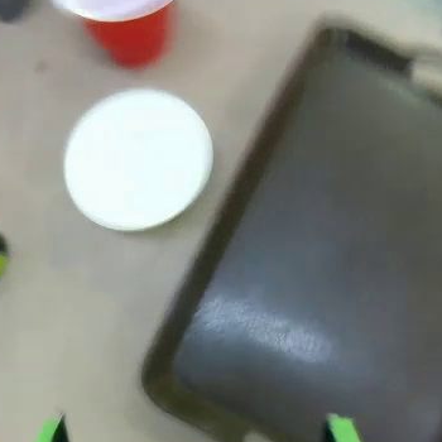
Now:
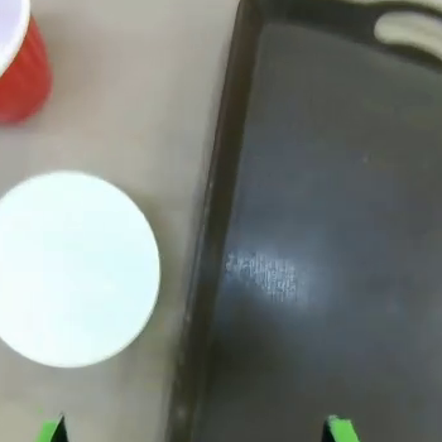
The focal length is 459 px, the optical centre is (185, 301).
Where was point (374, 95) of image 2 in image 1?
[397, 118]
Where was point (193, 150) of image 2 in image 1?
[252, 120]
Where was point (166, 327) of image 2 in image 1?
[193, 238]
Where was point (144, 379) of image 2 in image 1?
[164, 275]
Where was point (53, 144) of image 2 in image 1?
[152, 89]
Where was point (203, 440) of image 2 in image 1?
[195, 340]
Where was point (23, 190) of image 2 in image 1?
[125, 99]
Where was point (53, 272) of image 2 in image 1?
[127, 157]
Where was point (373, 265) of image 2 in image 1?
[367, 238]
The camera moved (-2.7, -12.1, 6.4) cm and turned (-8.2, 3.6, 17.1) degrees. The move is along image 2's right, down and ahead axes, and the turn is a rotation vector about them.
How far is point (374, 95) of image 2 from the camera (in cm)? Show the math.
Match in image 1: (397, 118)
Lens distortion: too large to triangulate
Estimated depth ≈ 28.5 cm
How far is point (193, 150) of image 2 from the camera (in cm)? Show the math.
Match in image 1: (252, 120)
Lens distortion: too large to triangulate
Estimated depth ≈ 29.7 cm
